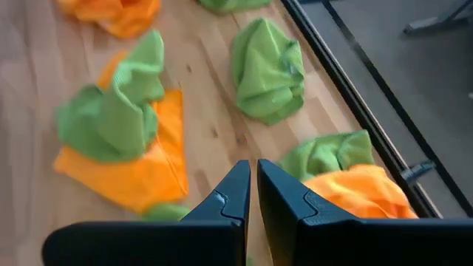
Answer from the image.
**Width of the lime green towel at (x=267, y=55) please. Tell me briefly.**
The lime green towel at (x=267, y=55): about 5.2in.

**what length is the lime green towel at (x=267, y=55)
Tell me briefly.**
7.5in.

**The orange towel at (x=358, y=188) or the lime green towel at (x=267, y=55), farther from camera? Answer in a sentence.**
The lime green towel, it's more distant.

